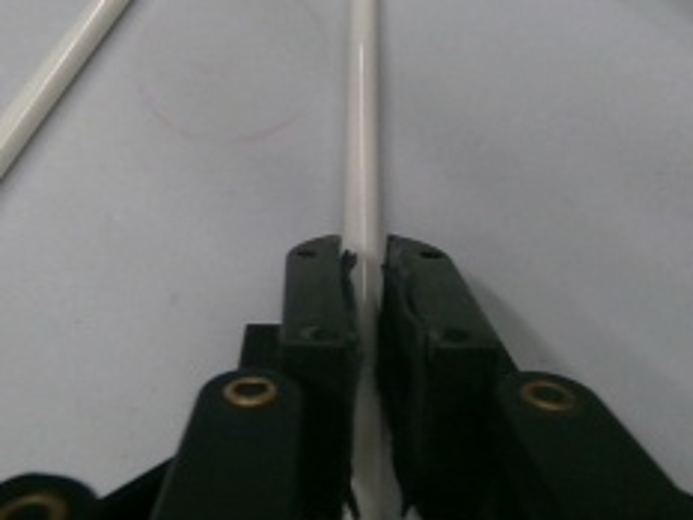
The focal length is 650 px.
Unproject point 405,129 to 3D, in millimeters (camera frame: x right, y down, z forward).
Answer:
(11, -25, 124)

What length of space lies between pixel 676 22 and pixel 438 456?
10.8 centimetres

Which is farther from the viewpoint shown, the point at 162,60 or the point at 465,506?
the point at 162,60

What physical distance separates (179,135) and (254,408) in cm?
7.5

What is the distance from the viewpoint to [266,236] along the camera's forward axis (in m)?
0.116

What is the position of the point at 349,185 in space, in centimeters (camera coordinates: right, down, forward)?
(0.0, -1.4, 12.0)

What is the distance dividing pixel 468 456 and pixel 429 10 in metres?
0.095

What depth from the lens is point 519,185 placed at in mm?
121

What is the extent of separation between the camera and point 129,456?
104 mm

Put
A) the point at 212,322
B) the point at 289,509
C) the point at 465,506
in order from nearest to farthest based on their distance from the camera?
the point at 289,509 → the point at 465,506 → the point at 212,322

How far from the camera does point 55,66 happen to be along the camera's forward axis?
127 mm

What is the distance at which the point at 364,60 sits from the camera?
128 millimetres

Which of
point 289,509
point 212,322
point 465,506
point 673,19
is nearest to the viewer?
point 289,509

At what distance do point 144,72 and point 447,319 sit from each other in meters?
0.087

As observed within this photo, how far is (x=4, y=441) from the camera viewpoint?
0.104m

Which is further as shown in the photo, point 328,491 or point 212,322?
point 212,322

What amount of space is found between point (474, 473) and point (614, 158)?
0.075 metres

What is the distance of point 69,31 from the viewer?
130mm

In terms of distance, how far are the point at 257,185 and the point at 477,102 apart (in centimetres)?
4.5

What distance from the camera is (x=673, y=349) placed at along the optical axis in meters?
0.111

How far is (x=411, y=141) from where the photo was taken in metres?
0.123

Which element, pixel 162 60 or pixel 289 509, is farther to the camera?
pixel 162 60

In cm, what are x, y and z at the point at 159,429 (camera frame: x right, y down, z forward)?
(-3.1, 2.8, 10.5)
